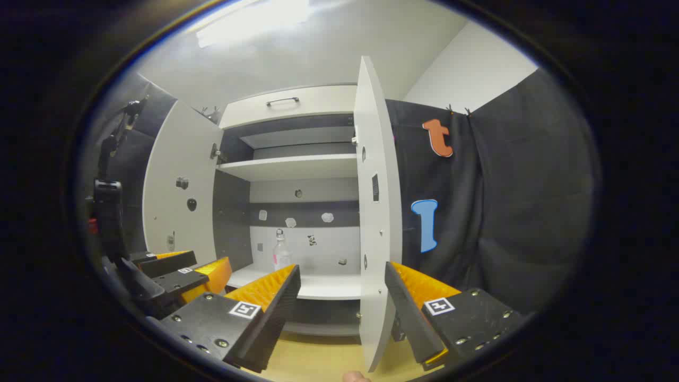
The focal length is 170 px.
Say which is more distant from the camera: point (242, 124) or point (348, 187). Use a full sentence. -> Of point (242, 124) and point (348, 187), the more distant from the viewpoint is point (348, 187).
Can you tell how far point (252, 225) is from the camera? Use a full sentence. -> Point (252, 225) has a depth from the camera of 71.6 cm.
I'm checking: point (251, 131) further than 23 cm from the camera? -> yes
